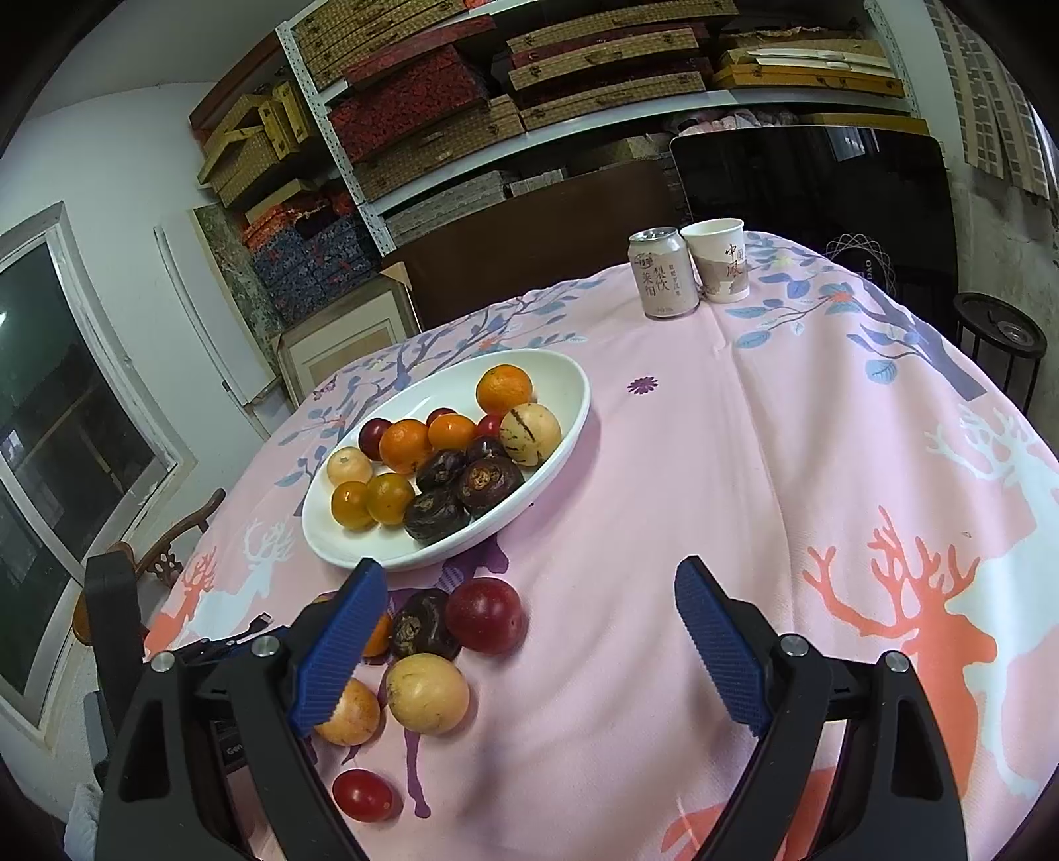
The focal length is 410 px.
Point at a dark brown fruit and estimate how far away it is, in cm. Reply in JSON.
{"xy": [487, 482], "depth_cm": 24.5}
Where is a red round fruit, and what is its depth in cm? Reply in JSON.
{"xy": [483, 611], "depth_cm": 17.8}
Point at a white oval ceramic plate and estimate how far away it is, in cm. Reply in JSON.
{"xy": [560, 384], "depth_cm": 32.8}
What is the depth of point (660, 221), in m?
0.962
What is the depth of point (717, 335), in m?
0.347
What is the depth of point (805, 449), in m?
0.204
